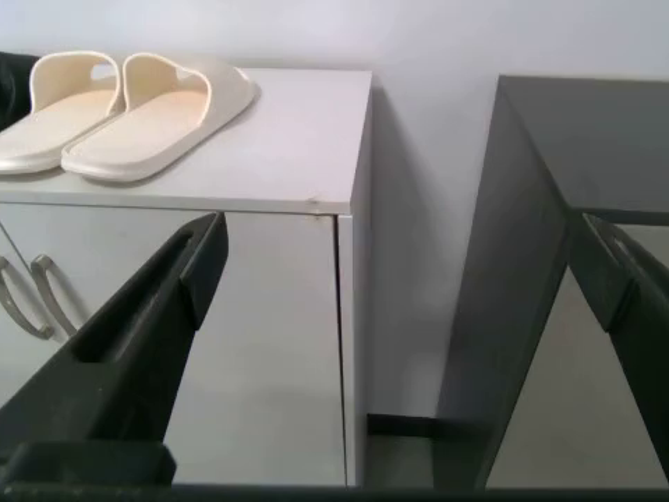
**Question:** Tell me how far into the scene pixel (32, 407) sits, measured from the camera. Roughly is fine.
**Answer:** 0.07 m

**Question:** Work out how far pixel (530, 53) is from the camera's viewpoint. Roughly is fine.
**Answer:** 0.59 m

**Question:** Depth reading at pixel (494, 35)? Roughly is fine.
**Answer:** 0.59 m

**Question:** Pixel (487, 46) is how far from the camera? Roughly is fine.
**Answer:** 0.59 m

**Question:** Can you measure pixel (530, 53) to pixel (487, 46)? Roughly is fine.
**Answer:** 0.06 m

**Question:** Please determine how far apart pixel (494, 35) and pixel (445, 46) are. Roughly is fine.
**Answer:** 0.07 m

